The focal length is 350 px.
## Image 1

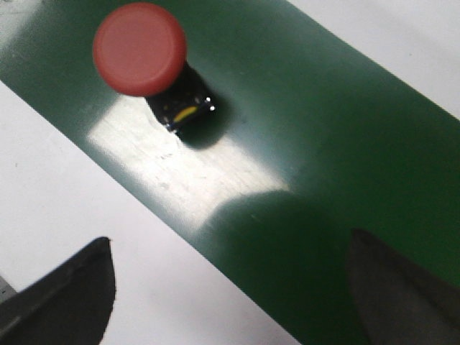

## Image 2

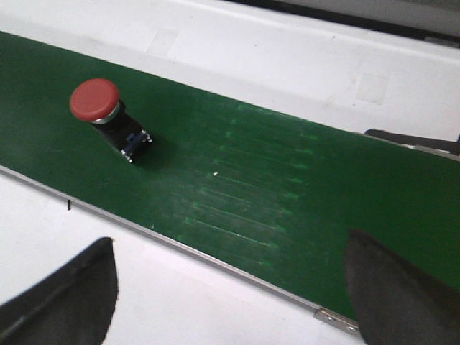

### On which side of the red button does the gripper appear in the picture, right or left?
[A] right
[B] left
[A]

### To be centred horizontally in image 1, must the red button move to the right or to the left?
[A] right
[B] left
[A]

